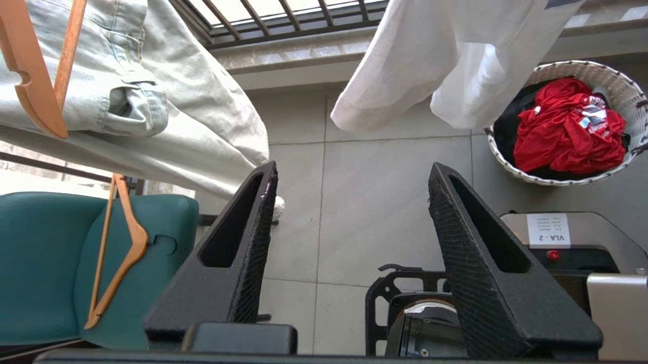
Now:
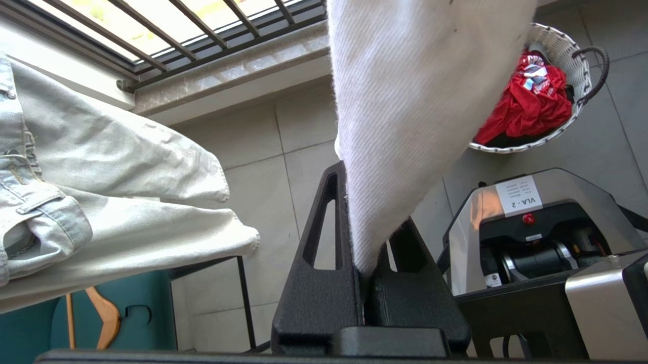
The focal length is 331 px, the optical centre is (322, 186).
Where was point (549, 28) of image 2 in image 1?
[618, 73]
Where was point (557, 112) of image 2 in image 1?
[608, 156]
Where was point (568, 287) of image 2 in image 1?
[590, 280]
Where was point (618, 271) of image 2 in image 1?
[645, 272]
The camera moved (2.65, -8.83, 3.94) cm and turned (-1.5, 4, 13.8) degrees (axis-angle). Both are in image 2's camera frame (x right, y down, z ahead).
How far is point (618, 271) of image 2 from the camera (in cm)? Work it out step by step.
In image 1: (645, 272)
Lens distortion: small
Corrected for the turn = (645, 272) rotated by (1.5, -4, -13.8) degrees = (611, 186)
Parallax in y = 186 - 271 = -85 px
Pixels from centre = 186 - 186 = 0 px
Depth = (focal length * move down - pixels from centre * move ahead) / parallax = (331 * (-8.83) - 0 * 3.94) / (-85) = (-2922.73 - 0) / (-85) = -2922.73 / (-85) = 34.4 cm
